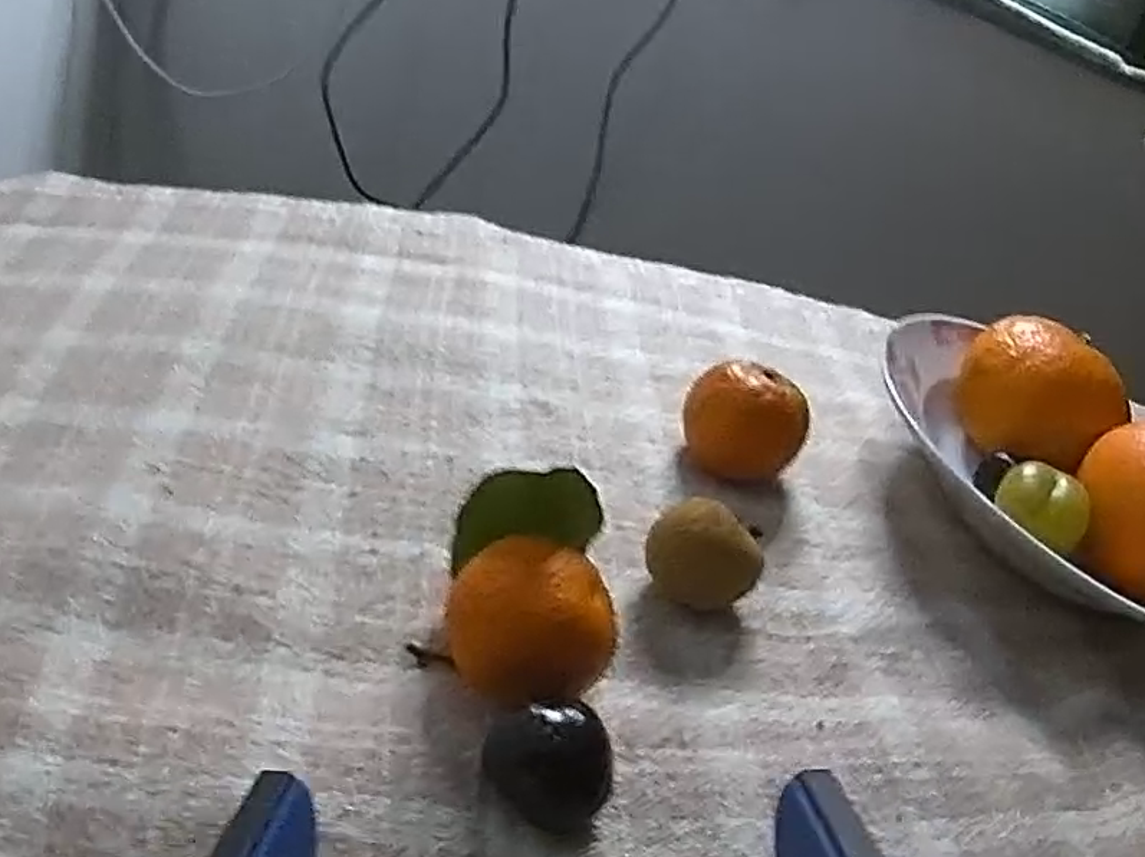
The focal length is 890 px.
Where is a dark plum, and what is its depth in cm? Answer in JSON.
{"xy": [548, 762], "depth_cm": 16.1}
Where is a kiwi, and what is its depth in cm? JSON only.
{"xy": [703, 553], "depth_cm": 21.5}
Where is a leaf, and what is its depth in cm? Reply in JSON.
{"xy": [526, 507], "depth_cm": 18.8}
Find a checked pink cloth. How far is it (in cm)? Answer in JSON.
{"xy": [61, 462], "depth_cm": 20.9}
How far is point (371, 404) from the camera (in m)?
0.26
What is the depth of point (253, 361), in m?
0.26
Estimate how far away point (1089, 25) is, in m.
0.57
